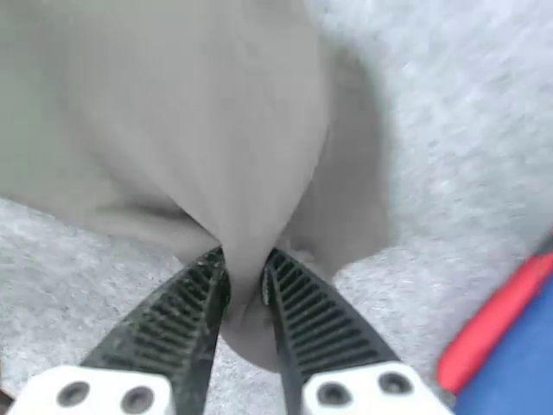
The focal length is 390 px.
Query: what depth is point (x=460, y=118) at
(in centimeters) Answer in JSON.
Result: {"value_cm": 21.1}
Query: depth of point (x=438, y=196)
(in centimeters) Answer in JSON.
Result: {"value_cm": 22.5}
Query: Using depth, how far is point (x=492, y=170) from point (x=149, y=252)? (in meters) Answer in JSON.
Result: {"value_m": 0.203}
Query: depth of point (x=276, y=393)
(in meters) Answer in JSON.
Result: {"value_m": 0.267}
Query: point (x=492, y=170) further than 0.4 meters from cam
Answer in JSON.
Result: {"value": false}
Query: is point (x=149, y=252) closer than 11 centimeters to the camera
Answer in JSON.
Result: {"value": false}
